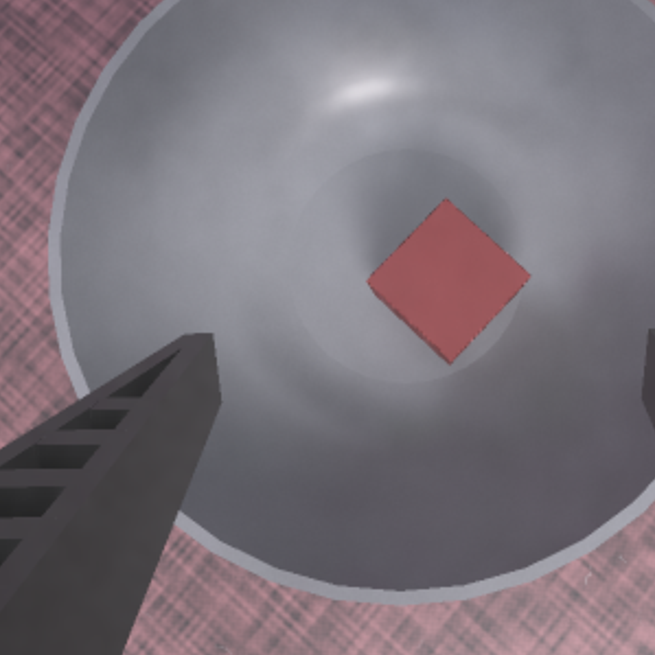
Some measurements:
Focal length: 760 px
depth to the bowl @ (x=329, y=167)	9.0in.
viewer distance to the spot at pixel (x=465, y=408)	8.5in.
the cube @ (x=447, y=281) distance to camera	7.5in.
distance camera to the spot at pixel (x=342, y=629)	8.7in.
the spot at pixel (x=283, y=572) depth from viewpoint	6.9in.
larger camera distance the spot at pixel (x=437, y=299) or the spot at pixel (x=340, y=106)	The spot at pixel (x=340, y=106).
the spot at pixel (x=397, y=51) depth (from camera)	8.4in.
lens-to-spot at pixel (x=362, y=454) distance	8.3in.
